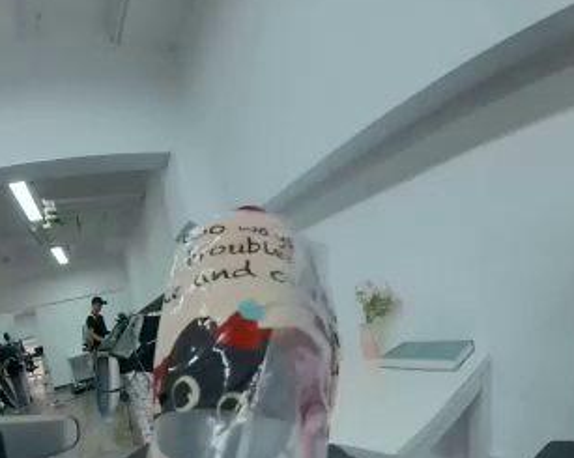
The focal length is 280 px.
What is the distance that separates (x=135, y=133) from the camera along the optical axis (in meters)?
1.716

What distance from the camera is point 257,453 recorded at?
0.056 meters

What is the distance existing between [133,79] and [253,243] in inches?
91.59

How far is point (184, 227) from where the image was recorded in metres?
1.745

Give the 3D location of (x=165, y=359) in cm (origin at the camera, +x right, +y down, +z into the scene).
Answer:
(-3.8, 4.0, 7.5)

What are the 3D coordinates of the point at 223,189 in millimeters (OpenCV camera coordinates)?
(-366, -239, 1663)

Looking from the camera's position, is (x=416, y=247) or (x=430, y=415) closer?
(x=430, y=415)

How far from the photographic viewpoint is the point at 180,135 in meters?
1.842

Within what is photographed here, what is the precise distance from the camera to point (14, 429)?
84 millimetres

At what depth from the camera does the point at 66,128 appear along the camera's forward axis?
145.4 centimetres

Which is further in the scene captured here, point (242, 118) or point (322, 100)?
point (242, 118)

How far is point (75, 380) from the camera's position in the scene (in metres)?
3.507

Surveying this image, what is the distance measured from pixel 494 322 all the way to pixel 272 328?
0.905 meters

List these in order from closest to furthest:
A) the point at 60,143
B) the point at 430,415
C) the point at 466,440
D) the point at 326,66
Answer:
the point at 430,415
the point at 466,440
the point at 326,66
the point at 60,143

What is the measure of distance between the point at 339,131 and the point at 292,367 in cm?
97.7

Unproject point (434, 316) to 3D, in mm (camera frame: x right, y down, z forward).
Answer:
(494, 262, 863)

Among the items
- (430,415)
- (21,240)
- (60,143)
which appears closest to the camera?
(430,415)

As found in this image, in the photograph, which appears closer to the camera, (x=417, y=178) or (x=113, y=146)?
(x=417, y=178)

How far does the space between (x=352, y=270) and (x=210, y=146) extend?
1161mm

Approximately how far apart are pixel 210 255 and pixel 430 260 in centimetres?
93.1

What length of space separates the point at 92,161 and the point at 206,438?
6.492 ft

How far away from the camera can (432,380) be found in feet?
2.046

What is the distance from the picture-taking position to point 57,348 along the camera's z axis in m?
3.522
